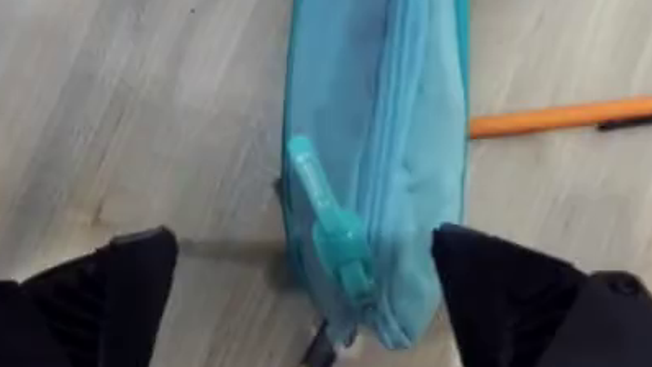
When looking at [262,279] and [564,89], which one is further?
[564,89]

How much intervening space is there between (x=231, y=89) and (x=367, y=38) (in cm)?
9.5

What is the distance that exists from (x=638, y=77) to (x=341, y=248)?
217 mm

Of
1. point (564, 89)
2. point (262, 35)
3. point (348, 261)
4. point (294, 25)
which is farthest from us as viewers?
point (564, 89)

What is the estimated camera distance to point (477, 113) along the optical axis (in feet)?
1.03

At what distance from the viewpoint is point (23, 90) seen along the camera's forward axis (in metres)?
0.28

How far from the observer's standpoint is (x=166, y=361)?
0.29m

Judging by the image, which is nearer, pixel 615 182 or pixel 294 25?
pixel 294 25

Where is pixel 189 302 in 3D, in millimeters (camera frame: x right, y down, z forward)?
(-68, 59, 291)

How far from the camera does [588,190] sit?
32.2 cm

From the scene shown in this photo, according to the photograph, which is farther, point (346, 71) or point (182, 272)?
point (182, 272)

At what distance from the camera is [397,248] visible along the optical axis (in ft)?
0.70

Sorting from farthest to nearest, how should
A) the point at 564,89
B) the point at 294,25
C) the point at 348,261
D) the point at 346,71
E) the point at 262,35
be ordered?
the point at 564,89 > the point at 262,35 > the point at 294,25 > the point at 346,71 > the point at 348,261

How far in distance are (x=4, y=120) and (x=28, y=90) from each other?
0.060 feet

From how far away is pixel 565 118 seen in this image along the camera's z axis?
0.31m

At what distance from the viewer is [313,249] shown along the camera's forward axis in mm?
221

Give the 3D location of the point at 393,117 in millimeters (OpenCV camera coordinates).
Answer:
(24, -23, 214)

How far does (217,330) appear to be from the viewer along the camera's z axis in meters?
0.29

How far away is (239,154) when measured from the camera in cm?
29.7

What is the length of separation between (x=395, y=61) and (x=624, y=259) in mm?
192

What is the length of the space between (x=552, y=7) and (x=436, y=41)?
0.449 feet

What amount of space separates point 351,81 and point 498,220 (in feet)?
0.43

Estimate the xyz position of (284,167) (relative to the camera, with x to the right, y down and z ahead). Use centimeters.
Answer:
(-2.1, -0.7, 29.2)
